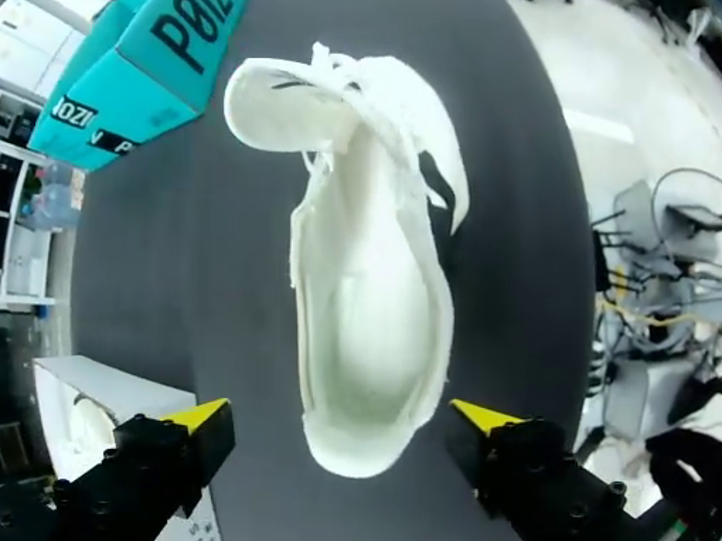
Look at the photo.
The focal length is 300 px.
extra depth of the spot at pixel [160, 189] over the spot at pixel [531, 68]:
6.8 cm
